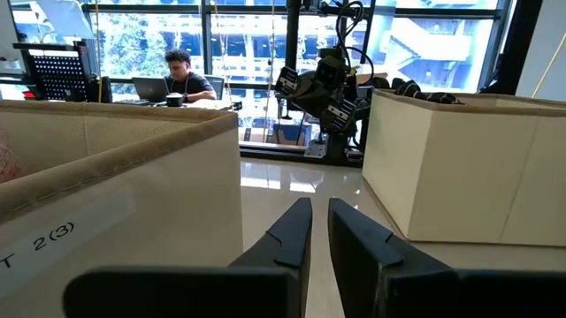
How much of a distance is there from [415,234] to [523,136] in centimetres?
19.6

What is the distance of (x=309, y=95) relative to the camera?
0.59m

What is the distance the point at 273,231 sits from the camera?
0.07 metres

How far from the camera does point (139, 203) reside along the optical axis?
135 mm

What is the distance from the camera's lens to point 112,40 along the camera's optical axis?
309.2 centimetres

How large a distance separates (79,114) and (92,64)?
2.20 meters

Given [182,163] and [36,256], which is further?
[182,163]

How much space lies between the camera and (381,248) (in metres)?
0.07

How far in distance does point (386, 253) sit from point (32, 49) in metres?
2.70

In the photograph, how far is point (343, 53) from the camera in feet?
2.16

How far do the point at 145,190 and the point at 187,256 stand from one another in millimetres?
63

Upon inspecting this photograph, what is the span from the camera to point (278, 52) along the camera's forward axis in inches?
120.35

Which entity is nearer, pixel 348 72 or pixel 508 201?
pixel 508 201

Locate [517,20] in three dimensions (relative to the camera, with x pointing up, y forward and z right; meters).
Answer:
(0.289, 0.578, 0.474)

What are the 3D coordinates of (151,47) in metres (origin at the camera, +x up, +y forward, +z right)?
(1.255, 3.101, -1.461)

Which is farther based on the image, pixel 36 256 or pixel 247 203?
pixel 247 203

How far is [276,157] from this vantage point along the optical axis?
79.6cm

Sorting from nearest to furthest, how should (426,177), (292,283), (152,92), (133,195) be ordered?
(292,283), (133,195), (426,177), (152,92)

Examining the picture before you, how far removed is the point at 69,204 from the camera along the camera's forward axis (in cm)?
10.3

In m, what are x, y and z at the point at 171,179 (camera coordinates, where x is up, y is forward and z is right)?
(-0.010, 0.155, -0.062)

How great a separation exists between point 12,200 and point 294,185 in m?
0.56

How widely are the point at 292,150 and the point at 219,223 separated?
63.2 cm

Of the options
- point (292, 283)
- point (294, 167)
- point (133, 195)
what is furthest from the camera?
point (294, 167)
